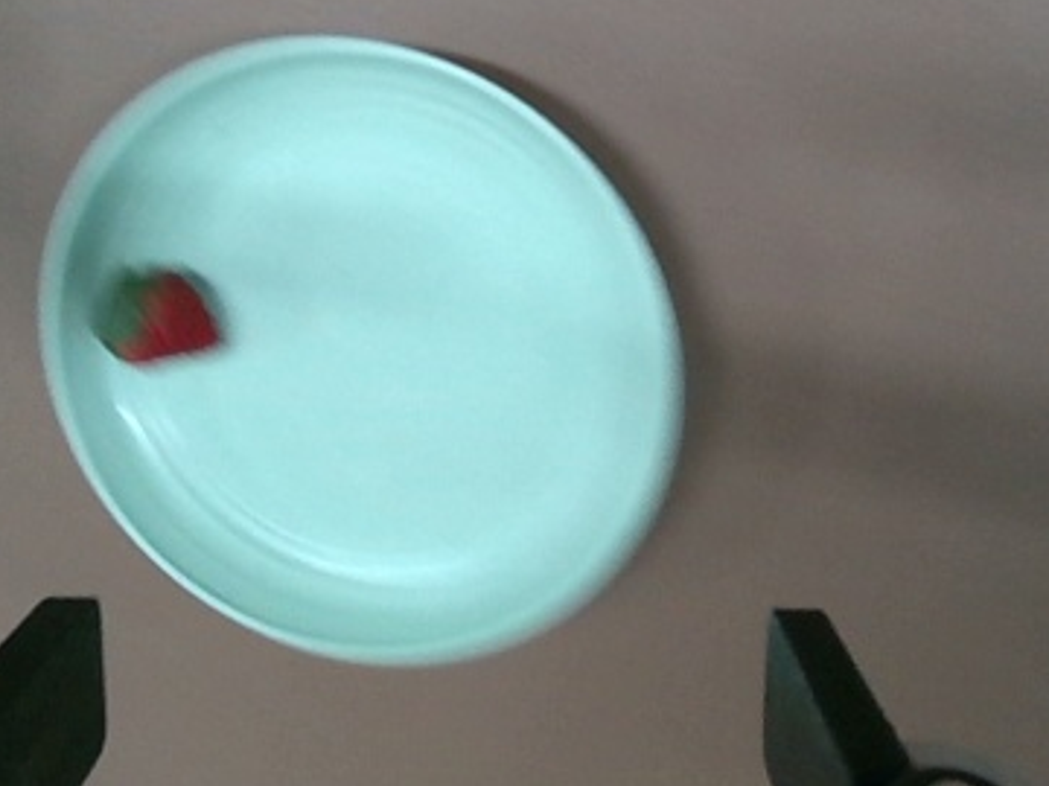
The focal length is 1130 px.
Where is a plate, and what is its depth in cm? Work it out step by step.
Location: (418, 458)
Edges: (122, 110), (598, 586)
Size in the image = sqrt((598 - 122)^2 + (586 - 110)^2) = 673 px
Actual size: about 20.2 cm
Depth = focal length * actual size / size in the image = 1130 * 20.2 / 673 = 33.9 cm
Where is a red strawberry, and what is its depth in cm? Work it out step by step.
Location: (158, 318)
Edges: (101, 325), (206, 303)
Size in the image = sqrt((206 - 101)^2 + (325 - 303)^2) = 107 px
Actual size: about 3.3 cm
Depth = focal length * actual size / size in the image = 1130 * 3.3 / 107 = 34.9 cm
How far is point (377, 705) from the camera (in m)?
0.401
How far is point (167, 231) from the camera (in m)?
0.359
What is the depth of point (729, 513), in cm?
35.6
